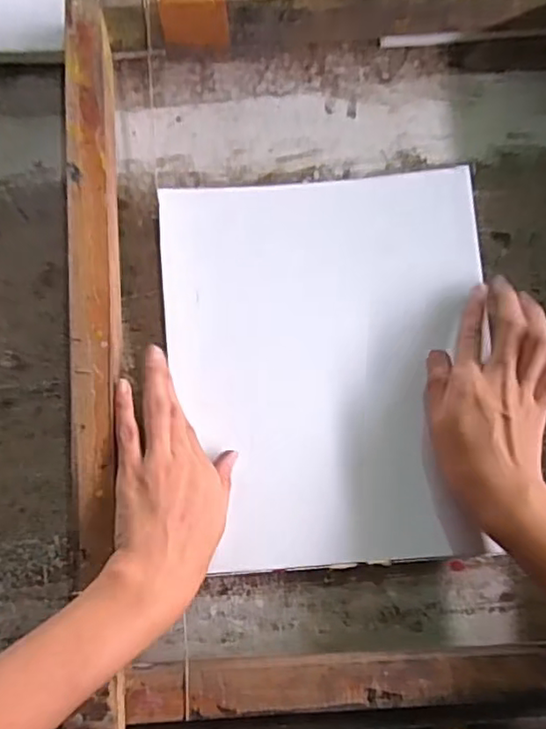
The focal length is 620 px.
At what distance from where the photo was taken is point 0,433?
0.421 m

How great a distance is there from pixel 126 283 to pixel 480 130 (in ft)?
0.963

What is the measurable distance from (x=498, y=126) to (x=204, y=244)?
0.246 m

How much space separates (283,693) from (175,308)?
0.265 metres

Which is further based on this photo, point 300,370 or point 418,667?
point 300,370

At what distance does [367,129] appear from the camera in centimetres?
51.6

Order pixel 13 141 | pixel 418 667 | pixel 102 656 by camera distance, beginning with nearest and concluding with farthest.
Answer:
pixel 102 656 < pixel 418 667 < pixel 13 141

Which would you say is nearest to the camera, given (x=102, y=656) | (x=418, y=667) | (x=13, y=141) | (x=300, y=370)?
(x=102, y=656)

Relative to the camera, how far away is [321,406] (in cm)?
42.7

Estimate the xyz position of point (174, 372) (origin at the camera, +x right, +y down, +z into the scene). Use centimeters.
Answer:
(-7.1, 1.1, 43.4)

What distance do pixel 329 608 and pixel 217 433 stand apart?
141 millimetres

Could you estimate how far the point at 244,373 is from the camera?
0.438 m

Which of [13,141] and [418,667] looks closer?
[418,667]

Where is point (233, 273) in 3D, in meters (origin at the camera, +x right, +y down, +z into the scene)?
(-0.031, -0.058, 0.460)

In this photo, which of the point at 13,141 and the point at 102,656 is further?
the point at 13,141

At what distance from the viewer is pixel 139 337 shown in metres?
0.450

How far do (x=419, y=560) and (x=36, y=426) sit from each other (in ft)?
0.917

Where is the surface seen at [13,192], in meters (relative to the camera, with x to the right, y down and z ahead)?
(-0.197, -0.122, 0.483)

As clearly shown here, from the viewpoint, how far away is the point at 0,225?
1.555 ft

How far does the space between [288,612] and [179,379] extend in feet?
0.579

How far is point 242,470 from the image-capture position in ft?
1.367

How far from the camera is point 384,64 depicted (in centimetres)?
53.2

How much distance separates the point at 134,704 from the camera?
0.325 m
